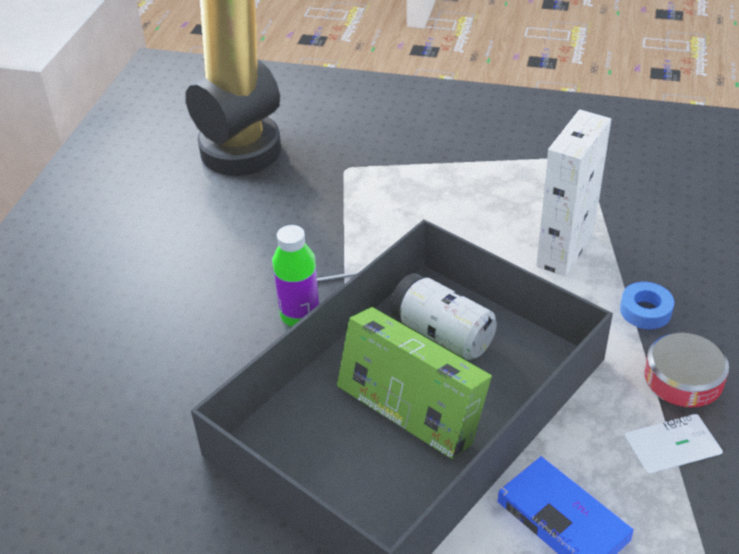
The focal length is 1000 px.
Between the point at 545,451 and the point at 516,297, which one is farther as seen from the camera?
the point at 516,297

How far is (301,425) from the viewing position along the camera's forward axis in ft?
3.543

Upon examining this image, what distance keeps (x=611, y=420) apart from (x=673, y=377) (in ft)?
0.266

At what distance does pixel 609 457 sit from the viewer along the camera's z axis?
1.038 meters

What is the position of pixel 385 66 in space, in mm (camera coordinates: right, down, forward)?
(47, -615, 2922)

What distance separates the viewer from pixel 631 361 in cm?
113.3

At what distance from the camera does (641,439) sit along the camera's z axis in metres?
1.053

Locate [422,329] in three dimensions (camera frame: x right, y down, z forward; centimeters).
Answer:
(6.0, 5.9, 113.7)

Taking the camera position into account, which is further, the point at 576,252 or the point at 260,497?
the point at 576,252

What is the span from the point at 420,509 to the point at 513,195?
51.8cm

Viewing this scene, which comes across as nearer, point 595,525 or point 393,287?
point 595,525

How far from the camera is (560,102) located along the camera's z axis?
1520 mm

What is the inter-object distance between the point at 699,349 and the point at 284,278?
1.528ft

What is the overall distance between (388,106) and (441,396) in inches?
25.30

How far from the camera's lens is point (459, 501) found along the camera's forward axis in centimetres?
96.1

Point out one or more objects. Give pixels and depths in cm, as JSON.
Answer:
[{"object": "box", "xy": [413, 381], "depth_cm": 102.9}, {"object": "jar", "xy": [443, 316], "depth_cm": 111.6}, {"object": "bottle", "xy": [295, 275], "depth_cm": 113.5}]

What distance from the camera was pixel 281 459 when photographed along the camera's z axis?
104.8 centimetres

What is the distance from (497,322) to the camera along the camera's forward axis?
118.1 cm
